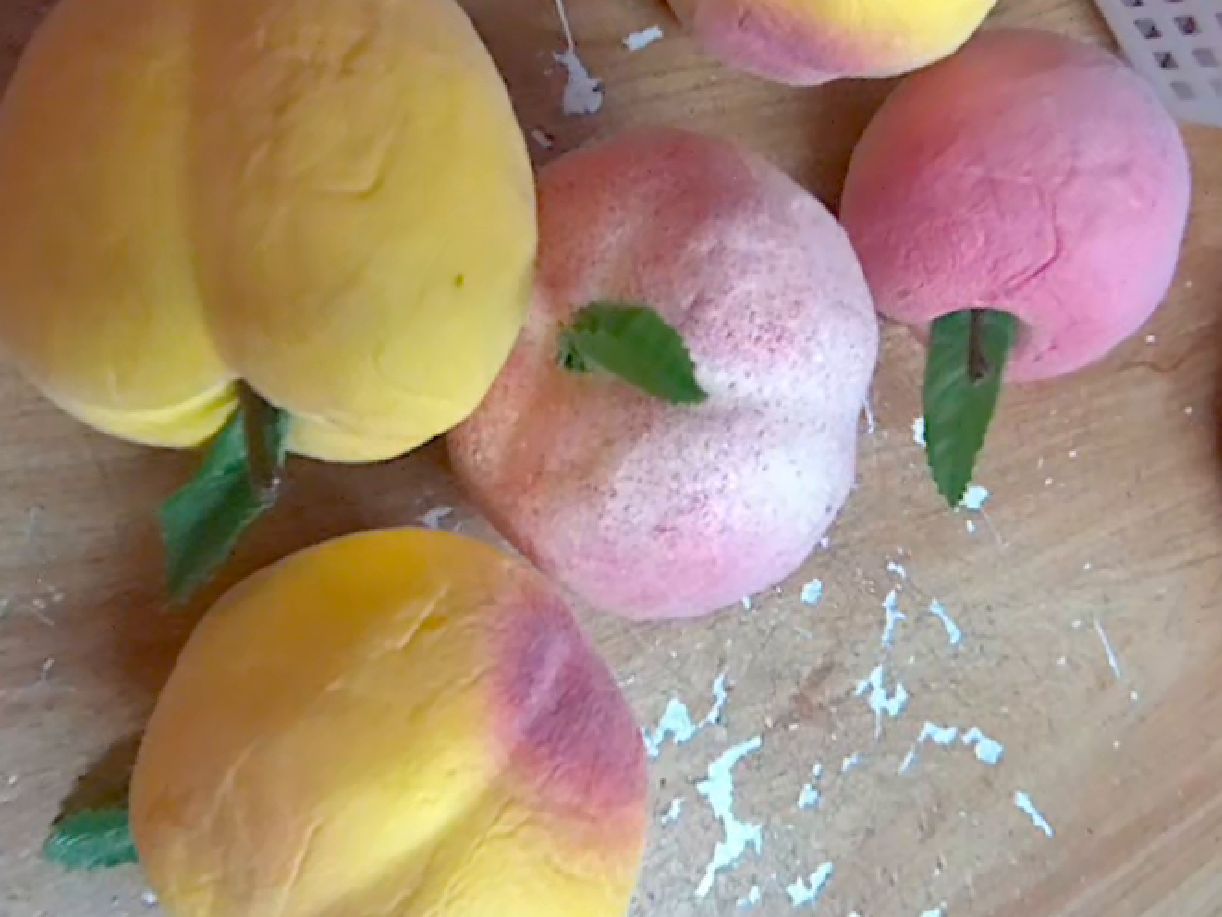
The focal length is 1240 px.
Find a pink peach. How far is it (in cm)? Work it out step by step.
Pixel: (670, 509)
Edges: (603, 608), (754, 155)
Size in pixels = sqrt((754 - 603)^2 + (608 - 155)^2) = 478 px
True size ≈ 7.6 cm
Distance from the camera = focal length * true size / size in pixels = 1240 * 7.6 / 478 = 19.7 cm
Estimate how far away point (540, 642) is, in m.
0.193
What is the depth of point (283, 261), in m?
0.158
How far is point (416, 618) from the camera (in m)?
0.182
